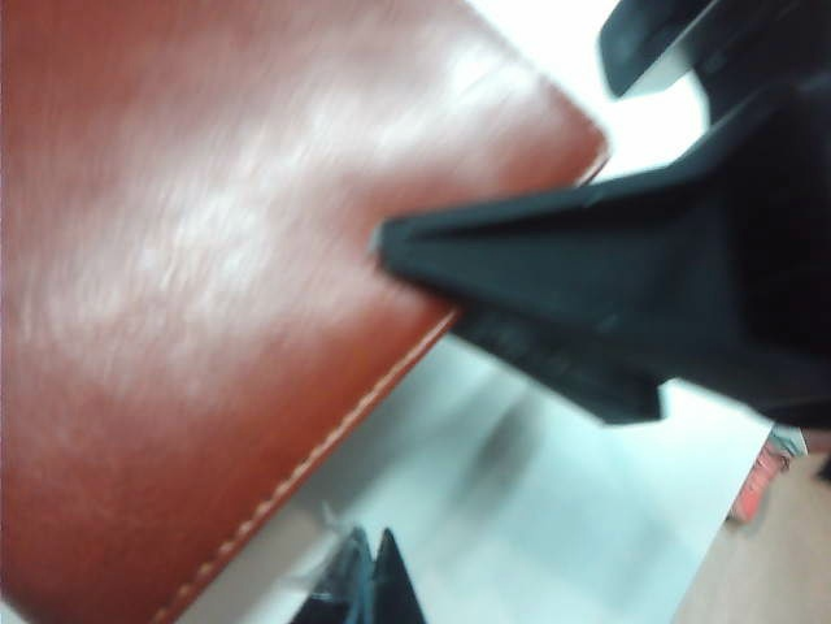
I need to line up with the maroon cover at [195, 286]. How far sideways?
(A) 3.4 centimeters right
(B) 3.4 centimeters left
(B) 3.4 centimeters left
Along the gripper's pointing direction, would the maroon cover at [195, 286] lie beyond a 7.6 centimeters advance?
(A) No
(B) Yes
(A) No
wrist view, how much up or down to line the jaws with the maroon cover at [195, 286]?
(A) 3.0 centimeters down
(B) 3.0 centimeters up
(B) 3.0 centimeters up
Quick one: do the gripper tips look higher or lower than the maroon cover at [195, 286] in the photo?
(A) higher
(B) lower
(B) lower
